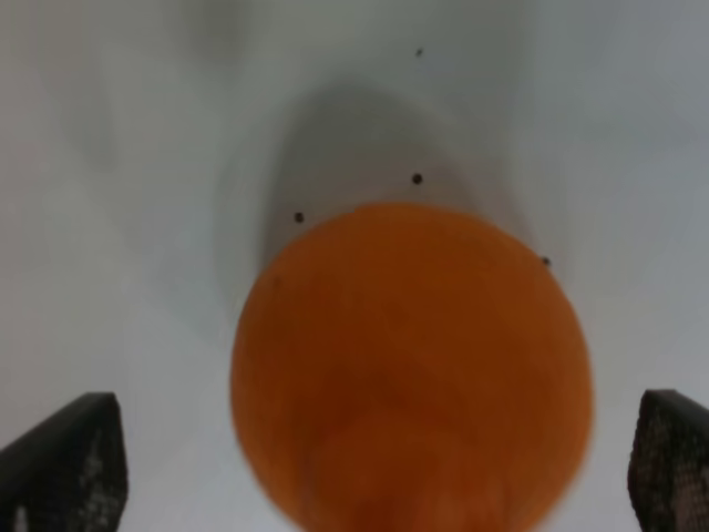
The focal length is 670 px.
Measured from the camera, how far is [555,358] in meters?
0.137

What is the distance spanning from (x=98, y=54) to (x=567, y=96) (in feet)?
0.376

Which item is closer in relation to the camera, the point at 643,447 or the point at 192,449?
the point at 643,447

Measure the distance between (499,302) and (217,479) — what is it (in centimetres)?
11.3

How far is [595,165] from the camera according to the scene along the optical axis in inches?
6.68

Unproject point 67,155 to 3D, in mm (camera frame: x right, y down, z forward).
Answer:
(-74, -28, 174)

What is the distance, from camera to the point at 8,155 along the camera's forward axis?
0.174m

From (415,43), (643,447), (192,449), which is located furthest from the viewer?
(192,449)

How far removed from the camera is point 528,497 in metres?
0.127

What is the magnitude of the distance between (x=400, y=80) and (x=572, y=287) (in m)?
0.071

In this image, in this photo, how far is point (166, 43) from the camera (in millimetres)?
165

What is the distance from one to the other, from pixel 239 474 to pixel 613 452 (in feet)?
0.360

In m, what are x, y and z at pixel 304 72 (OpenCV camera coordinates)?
(-0.013, -0.047, 0.165)

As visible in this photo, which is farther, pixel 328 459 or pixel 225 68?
pixel 225 68

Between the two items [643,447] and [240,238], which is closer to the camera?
[643,447]

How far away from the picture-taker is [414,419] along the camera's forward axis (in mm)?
121

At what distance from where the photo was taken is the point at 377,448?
4.73 inches

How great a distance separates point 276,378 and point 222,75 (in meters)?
0.077

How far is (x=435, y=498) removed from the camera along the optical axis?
11.6cm

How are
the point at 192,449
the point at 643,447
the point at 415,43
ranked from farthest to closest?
the point at 192,449 > the point at 415,43 > the point at 643,447

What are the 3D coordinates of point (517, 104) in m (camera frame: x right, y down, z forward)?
(0.039, -0.039, 0.164)

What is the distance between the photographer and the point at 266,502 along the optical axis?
0.675 feet

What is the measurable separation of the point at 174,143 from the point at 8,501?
0.360 ft
